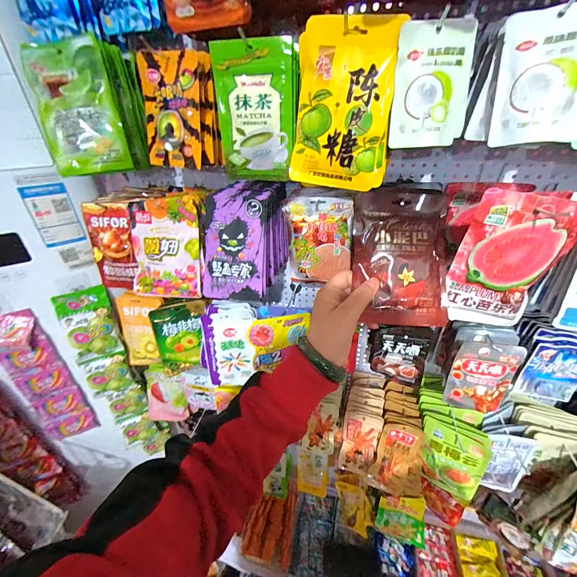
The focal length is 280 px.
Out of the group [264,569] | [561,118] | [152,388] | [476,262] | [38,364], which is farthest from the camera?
[264,569]

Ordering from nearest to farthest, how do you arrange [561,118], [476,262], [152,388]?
[561,118], [476,262], [152,388]

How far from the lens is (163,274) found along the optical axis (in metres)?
0.48

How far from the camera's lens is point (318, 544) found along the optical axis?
2.890ft

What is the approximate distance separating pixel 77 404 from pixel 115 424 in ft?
0.36

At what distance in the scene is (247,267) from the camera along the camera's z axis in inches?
17.21

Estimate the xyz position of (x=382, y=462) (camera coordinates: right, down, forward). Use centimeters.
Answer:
(19.9, 36.9, 59.7)

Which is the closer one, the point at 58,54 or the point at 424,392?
the point at 58,54

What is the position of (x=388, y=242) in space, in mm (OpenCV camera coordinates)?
(120, -55, 338)

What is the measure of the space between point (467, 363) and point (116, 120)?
2.151ft

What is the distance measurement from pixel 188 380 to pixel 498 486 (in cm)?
71.0

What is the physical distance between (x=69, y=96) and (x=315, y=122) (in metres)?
0.33

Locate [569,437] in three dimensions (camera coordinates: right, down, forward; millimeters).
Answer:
(524, 278, 525)

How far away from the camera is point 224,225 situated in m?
0.44

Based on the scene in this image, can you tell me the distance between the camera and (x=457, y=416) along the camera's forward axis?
563 mm

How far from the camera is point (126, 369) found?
2.156 feet

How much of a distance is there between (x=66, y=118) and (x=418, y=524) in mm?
1022

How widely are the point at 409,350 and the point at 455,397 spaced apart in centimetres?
10.9

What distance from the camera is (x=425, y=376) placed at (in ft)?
2.08

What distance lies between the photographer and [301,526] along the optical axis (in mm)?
905

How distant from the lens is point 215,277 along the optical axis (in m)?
0.45

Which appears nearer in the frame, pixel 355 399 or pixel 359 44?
pixel 359 44

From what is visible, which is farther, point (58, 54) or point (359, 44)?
point (58, 54)
